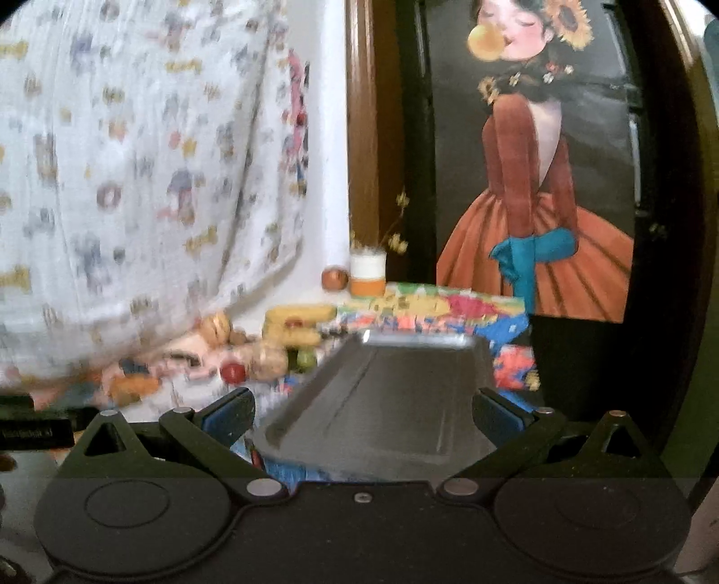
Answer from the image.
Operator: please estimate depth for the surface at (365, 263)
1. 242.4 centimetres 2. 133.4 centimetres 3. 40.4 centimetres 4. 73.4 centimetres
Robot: 4
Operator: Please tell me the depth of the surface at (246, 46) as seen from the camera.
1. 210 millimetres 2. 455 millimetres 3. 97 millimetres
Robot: 2
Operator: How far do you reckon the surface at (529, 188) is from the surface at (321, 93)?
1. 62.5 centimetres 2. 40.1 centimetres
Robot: 1
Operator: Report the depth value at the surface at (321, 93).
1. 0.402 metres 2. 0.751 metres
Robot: 2
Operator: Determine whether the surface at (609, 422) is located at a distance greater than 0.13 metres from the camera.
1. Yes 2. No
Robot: 2
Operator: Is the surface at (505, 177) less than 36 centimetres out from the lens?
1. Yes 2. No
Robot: 2
